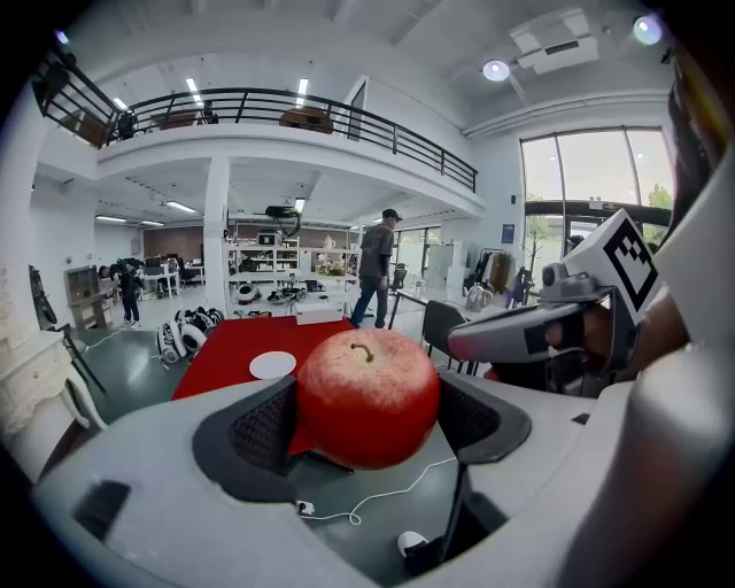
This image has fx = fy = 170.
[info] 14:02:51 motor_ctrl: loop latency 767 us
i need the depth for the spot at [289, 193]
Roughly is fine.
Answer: About 12 ft.
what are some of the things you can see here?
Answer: apple, gripper, table, white disc, chairs, people, railing
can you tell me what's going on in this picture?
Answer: a gripper is holding an apple in a big, bright workspace with a balcony, while a person in a cap walks by in the background.
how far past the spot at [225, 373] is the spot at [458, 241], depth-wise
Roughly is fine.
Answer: About 12 ft.
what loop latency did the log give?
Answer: the log gave a loop latency of 767 us.
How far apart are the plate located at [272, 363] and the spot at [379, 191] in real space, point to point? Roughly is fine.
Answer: About 14 ft.
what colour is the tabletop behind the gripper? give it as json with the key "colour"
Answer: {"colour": "red"}
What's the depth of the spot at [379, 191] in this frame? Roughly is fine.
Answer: About 12 ft.
